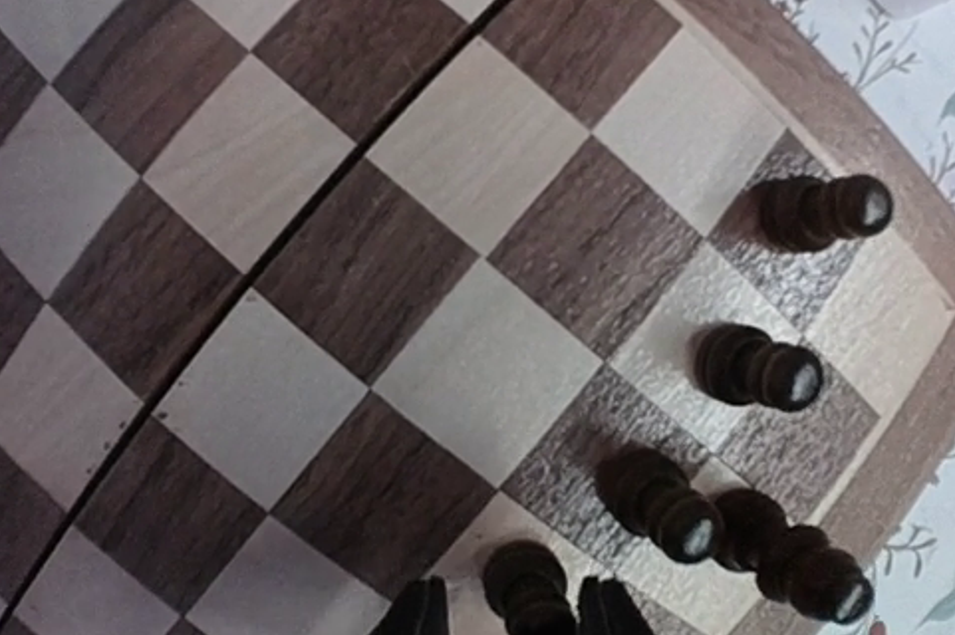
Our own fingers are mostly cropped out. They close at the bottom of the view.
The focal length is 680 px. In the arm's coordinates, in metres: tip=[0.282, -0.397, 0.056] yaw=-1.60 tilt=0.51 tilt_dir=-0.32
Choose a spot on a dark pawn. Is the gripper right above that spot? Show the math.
Dark pawn: at (525, 580)
Where the gripper would land: (504, 578)
Error right in the picture ≈ 0.005 m
Error up in the picture ≈ -0.003 m
Picture right, in the arm's axes = (cos(yaw), sin(yaw)) = (cos(-1.60), sin(-1.60)) = (-0.029, -1.000)
Picture up, in the arm's axes = (-sin(yaw), cos(yaw)) = (1.000, -0.029)
Move = error right × picture right + error up × picture up = 0.005 × (-0.029, -1.000) + (-0.003) × (1.000, -0.029) = (-0.003, -0.005) m
Target = tip + move = (0.282, -0.397) + (-0.003, -0.005) = (0.279, -0.402) m
Distance to move = √((-0.003)² + (-0.005)²) = 0.006 m
Lined up (within 0.02 m)? 0.006 < 0.02, so yes
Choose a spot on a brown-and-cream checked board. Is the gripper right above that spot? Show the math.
Brown-and-cream checked board: at (316, 165)
Where the gripper would land: (504, 578)
Error right in the picture ≈ -0.031 m
Error up in the picture ≈ 0.070 m
Picture right, in the arm's axes = (cos(yaw), sin(yaw)) = (cos(-1.60), sin(-1.60)) = (-0.029, -1.000)
Picture up, in the arm's axes = (-sin(yaw), cos(yaw)) = (1.000, -0.029)
Move = error right × picture right + error up × picture up = -0.031 × (-0.029, -1.000) + 0.070 × (1.000, -0.029) = (0.071, 0.029) m
Target = tip + move = (0.282, -0.397) + (0.071, 0.029) = (0.353, -0.368) m
Distance to move = √(0.071² + 0.029²) = 0.077 m
Lined up (within 0.02 m)? 0.077 ≥ 0.02, so no
